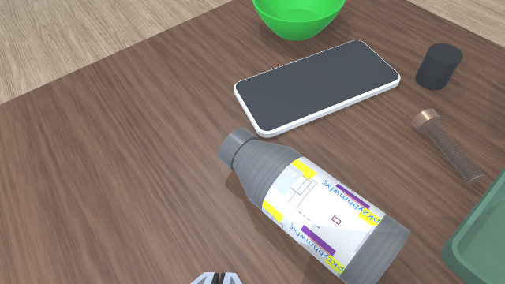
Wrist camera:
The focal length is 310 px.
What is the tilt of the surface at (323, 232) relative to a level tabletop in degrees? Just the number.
41
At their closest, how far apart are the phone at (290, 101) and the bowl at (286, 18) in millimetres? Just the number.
22
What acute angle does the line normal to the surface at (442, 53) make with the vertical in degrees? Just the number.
0
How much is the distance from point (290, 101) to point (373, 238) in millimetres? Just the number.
141
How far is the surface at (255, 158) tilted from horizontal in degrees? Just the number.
27
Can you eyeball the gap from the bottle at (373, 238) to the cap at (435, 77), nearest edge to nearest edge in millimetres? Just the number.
144
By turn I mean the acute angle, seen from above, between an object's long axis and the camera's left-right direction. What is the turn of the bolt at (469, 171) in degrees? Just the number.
73
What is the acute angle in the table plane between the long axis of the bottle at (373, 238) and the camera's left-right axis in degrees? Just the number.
44
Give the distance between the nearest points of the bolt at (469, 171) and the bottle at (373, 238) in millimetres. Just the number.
71
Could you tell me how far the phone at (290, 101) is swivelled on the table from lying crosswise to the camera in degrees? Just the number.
24
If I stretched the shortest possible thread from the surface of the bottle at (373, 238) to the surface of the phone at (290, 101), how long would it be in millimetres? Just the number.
19
